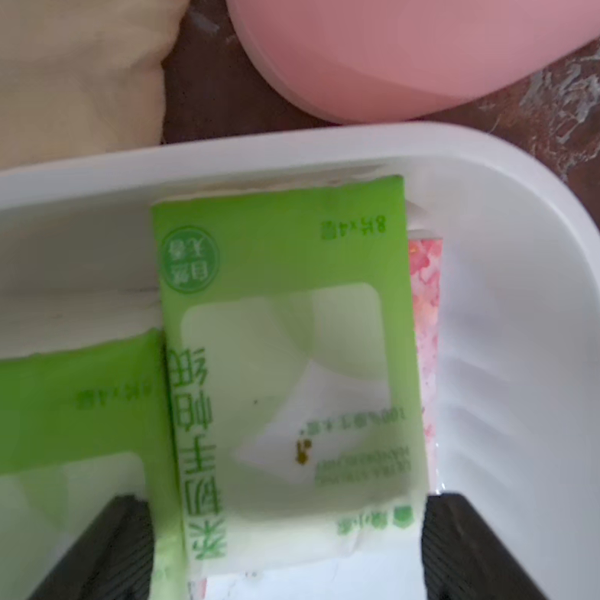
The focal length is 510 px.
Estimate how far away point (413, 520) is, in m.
0.106
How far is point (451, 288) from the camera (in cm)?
15.3
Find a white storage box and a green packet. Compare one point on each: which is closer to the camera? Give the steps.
White storage box: pixel (572, 533), depth ≈ 12.3 cm
Green packet: pixel (286, 282), depth ≈ 10.0 cm
Compare the depths: 10.0 < 12.3
Answer: green packet
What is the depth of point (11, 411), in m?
0.089
